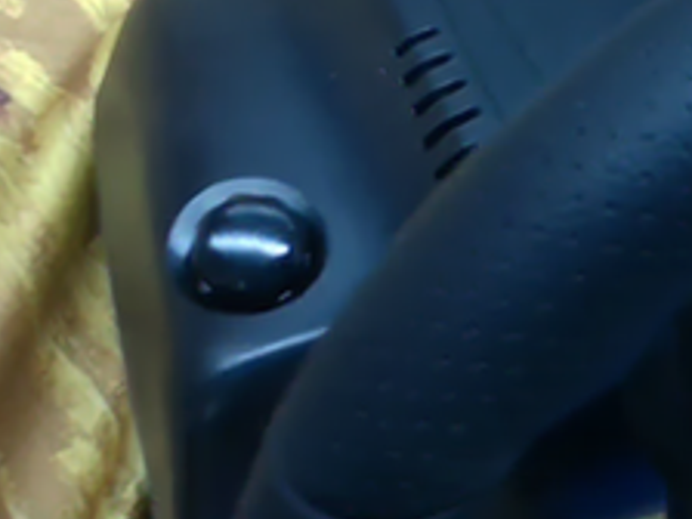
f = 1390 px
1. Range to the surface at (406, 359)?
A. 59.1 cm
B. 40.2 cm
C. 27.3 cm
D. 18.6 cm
D
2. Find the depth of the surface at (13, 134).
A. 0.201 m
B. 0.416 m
B
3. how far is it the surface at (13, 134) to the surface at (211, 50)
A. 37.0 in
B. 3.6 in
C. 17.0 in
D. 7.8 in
B
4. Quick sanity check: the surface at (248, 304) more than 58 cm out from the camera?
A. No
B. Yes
A
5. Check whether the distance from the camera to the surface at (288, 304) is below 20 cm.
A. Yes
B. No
B
